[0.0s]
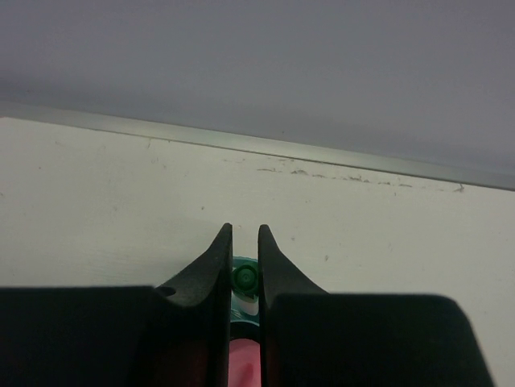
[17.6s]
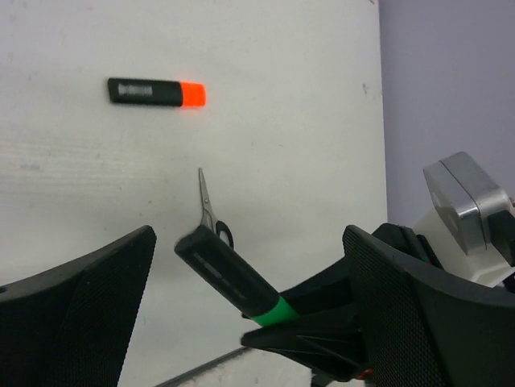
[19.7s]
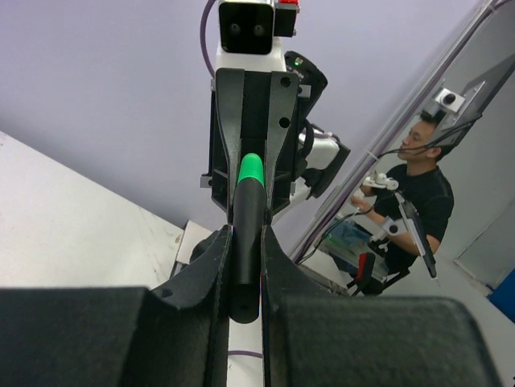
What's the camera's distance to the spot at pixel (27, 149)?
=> 69.5 cm
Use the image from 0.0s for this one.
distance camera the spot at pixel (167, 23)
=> 25.8 cm
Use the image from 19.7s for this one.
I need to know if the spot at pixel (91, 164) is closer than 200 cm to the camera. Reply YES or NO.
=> YES
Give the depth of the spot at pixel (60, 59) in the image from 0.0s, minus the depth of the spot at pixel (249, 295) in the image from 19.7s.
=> 17.4 cm
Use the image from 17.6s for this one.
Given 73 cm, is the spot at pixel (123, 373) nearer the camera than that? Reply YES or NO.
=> YES
